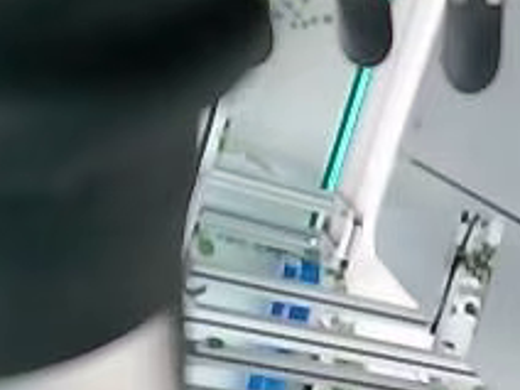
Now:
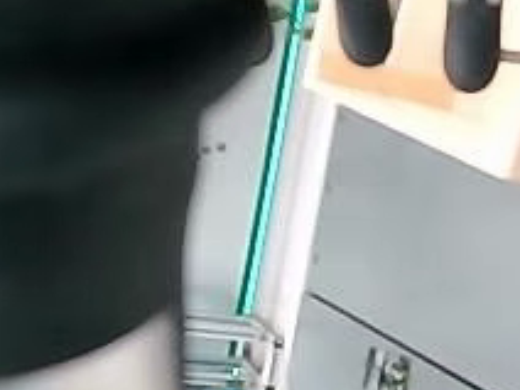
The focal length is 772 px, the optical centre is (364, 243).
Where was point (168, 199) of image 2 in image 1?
on the gripper
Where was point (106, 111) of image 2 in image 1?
on the gripper
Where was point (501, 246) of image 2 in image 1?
out of view
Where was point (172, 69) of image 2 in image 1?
on the gripper
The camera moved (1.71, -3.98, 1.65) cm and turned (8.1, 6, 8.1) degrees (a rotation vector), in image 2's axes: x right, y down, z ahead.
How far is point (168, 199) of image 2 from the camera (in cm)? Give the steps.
Match in image 1: it moves with the camera, so can't triangulate
Depth ≈ 8.5 cm
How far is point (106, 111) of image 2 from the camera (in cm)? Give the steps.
Match in image 1: it moves with the camera, so can't triangulate
Depth ≈ 6.6 cm
